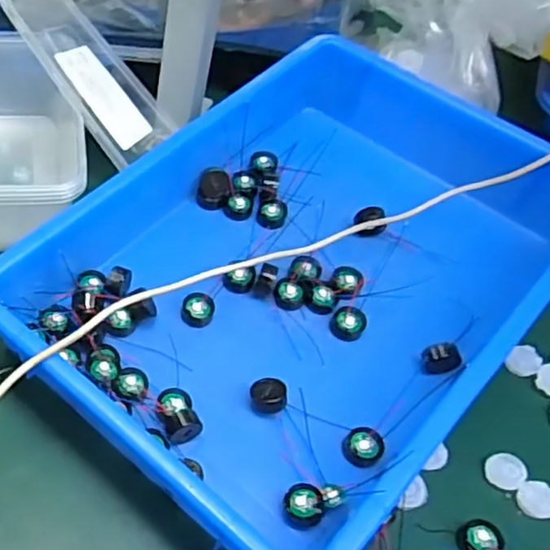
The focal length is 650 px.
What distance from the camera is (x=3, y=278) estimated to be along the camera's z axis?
345 millimetres

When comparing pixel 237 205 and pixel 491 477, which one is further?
pixel 237 205

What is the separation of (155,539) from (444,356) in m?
0.21

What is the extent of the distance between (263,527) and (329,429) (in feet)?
0.25

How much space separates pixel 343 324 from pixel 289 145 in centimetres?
17.2

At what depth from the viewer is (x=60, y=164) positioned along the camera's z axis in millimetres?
479

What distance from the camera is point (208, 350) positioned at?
413 mm

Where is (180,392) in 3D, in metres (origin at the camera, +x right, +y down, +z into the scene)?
(-0.058, 0.071, 0.381)

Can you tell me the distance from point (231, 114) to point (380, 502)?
285 mm

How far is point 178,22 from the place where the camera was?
483 mm

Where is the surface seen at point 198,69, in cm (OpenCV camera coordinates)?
(-6.2, -15.2, 50.5)

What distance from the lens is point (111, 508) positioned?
0.33 m

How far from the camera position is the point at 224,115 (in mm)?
471

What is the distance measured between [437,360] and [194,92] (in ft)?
0.88

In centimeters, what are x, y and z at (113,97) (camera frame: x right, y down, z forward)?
(-12.2, -13.1, 48.2)

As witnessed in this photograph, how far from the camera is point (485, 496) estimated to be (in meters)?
0.40

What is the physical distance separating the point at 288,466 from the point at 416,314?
0.452 ft

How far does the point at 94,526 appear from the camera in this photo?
324mm

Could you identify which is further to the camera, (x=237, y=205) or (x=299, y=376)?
(x=237, y=205)

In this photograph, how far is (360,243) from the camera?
1.610 ft
